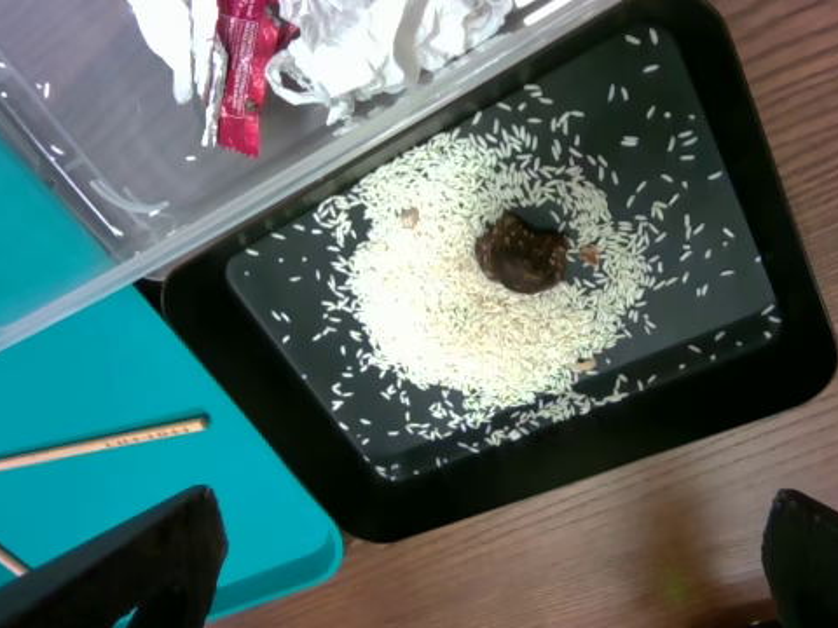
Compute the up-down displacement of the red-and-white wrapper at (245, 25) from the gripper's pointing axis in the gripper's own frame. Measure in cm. Up 8.2 cm
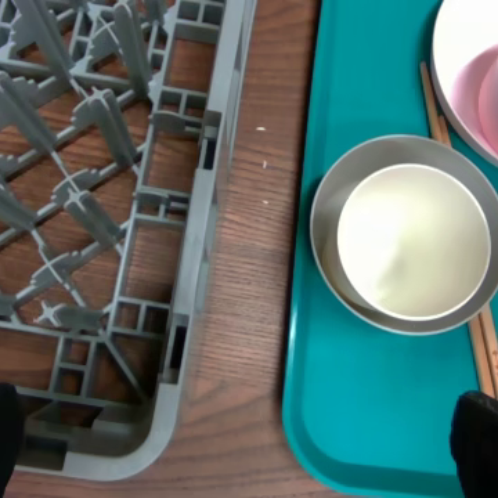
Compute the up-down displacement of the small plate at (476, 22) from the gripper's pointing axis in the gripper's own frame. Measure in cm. Up 7.9 cm
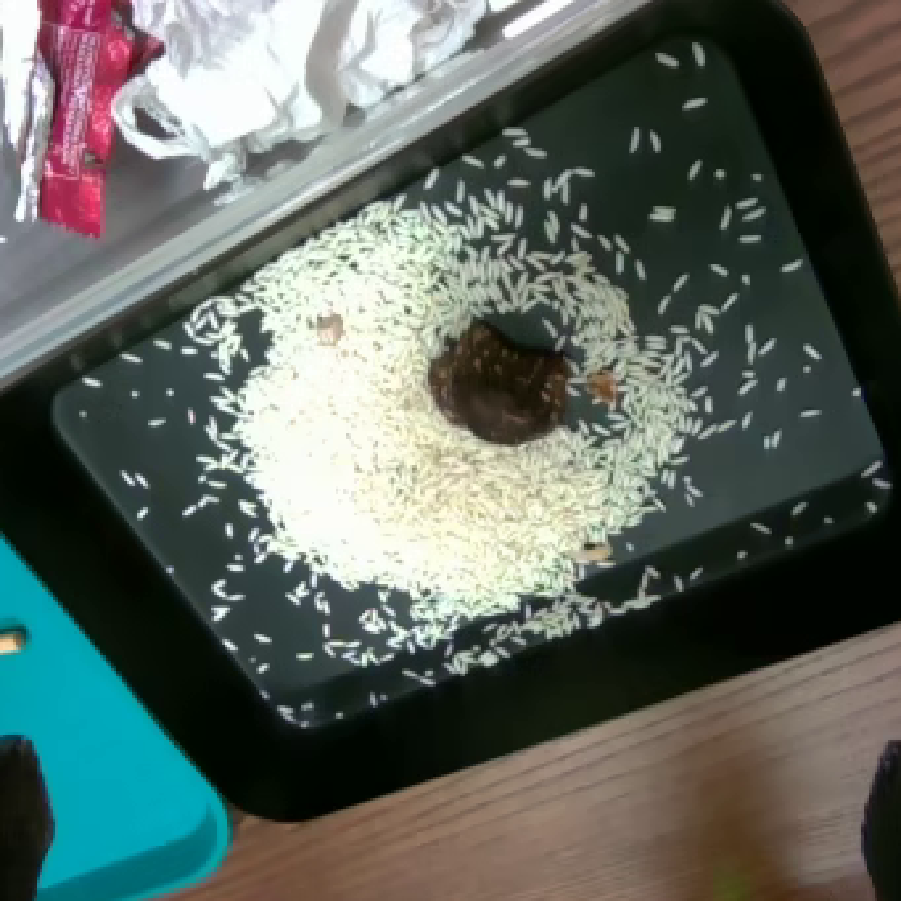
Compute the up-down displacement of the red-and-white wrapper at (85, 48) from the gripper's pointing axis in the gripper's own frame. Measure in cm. Up 7.9 cm
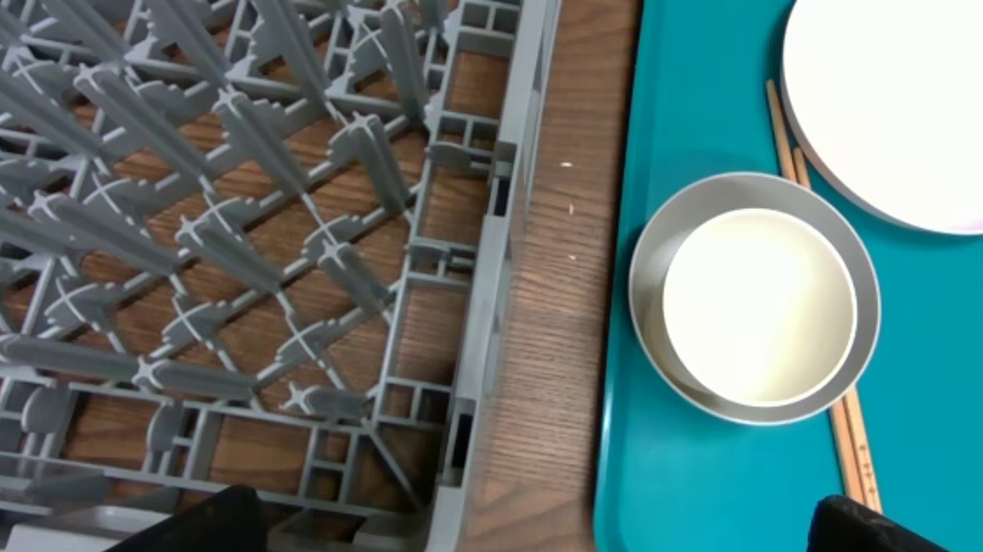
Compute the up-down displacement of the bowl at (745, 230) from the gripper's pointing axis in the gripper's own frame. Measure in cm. Up 0.5 cm
